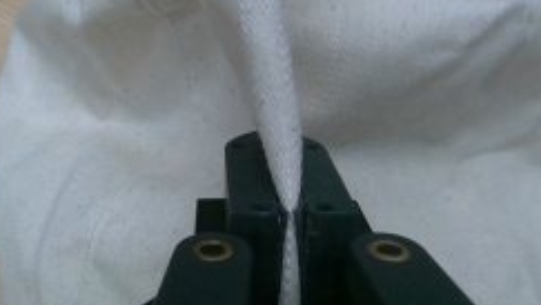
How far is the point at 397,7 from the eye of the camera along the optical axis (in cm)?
12.5

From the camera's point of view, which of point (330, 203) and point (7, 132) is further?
point (7, 132)

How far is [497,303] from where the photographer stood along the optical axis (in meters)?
0.16

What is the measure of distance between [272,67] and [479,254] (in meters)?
0.12

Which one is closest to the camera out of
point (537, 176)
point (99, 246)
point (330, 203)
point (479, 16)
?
point (330, 203)

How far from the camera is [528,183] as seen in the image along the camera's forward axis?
178 millimetres

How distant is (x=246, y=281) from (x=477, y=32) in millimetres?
96

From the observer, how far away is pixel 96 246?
0.15m

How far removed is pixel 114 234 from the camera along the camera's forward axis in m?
0.15

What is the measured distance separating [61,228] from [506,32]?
5.68 inches

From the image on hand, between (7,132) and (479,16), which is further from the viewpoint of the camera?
(7,132)

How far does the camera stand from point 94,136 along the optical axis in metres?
0.17

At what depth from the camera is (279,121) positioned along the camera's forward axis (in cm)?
9.0

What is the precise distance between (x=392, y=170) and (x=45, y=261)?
0.12 metres

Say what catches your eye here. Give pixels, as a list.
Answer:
- cloth bag (448, 99)

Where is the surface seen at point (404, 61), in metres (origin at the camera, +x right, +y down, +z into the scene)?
(0.034, -0.024, 0.128)

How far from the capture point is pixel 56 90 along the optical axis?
0.17 meters

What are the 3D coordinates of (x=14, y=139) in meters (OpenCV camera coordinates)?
(-0.094, -0.005, 0.170)
